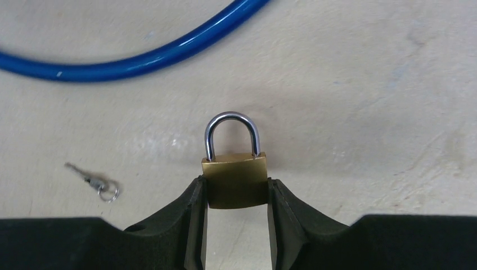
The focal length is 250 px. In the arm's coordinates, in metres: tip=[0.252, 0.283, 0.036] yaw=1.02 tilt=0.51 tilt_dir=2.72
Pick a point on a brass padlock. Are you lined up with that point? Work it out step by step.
Brass padlock: at (235, 171)
Where the gripper would land: (239, 181)
Offset right in the picture ≈ -0.001 m
Offset up in the picture ≈ 0.012 m
Picture right, in the arm's axes = (cos(yaw), sin(yaw)) = (cos(1.02), sin(1.02)) = (0.523, 0.852)
Picture up, in the arm's axes = (-sin(yaw), cos(yaw)) = (-0.852, 0.523)
Move = offset right × picture right + offset up × picture up = -0.001 × (0.523, 0.852) + 0.012 × (-0.852, 0.523) = (-0.011, 0.005) m
New position = tip + move = (0.252, 0.283) + (-0.011, 0.005) = (0.241, 0.288) m
Distance to move = √((-0.011)² + 0.005²) = 0.012 m
Lined up (within 0.02 m)? 0.012 < 0.02, so yes
